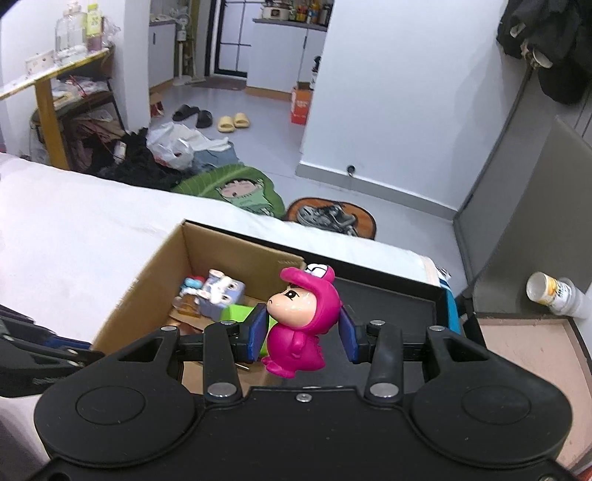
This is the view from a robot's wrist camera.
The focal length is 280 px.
Tell me how far into the scene the pink figurine sits, measured from the camera. Use cm. Tell me briefly.

Looking through the camera, the pink figurine is about 13 centimeters away.

